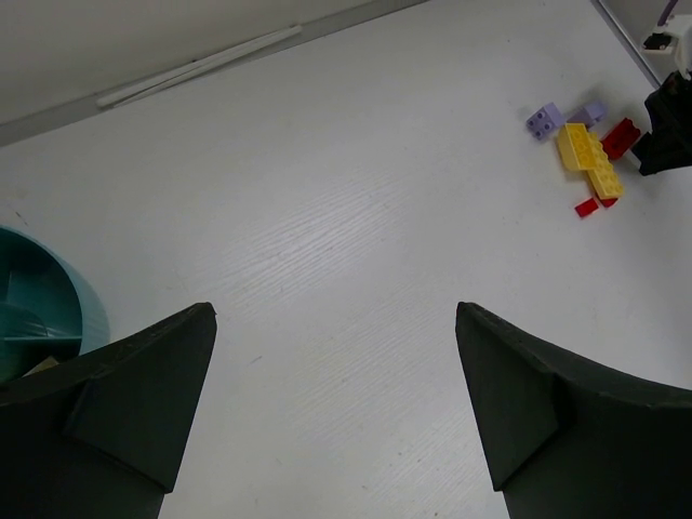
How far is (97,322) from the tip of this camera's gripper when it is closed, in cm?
22.3

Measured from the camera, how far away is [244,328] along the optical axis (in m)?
0.38

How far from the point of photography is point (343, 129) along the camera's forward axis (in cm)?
46.1

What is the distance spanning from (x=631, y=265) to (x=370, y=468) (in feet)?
1.34

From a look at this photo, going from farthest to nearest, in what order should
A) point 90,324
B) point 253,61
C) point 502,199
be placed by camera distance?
point 502,199
point 253,61
point 90,324

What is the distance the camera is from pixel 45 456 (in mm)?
68

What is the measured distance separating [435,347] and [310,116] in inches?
10.86

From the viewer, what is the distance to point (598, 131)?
1.882ft

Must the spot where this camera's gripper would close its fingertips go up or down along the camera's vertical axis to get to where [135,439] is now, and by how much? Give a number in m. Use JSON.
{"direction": "down", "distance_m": 0.023}

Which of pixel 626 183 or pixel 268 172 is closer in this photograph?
pixel 268 172

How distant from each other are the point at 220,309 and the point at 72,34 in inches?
10.65

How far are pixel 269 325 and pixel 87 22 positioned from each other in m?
0.31

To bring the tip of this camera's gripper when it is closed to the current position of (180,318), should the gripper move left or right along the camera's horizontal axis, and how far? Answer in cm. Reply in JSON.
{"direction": "left", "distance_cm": 4.4}

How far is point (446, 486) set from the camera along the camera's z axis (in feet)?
1.28

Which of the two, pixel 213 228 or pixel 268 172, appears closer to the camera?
pixel 213 228

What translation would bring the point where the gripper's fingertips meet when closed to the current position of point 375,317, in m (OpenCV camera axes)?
(0.032, 0.034, 0.266)

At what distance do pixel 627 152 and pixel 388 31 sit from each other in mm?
366

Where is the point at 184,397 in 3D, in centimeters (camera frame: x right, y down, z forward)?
(-4.8, 3.8, 12.3)

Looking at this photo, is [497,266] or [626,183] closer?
[497,266]

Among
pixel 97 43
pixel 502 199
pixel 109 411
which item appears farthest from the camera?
pixel 502 199

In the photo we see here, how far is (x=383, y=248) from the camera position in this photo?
1.433 ft

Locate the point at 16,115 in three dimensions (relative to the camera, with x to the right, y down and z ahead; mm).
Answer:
(-306, -138, 385)

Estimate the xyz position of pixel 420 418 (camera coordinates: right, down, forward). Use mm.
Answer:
(67, 146, 401)

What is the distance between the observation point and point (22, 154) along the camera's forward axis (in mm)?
366

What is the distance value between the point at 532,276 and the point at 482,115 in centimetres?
20.7

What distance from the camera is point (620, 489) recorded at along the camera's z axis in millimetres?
63

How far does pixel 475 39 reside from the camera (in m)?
0.55
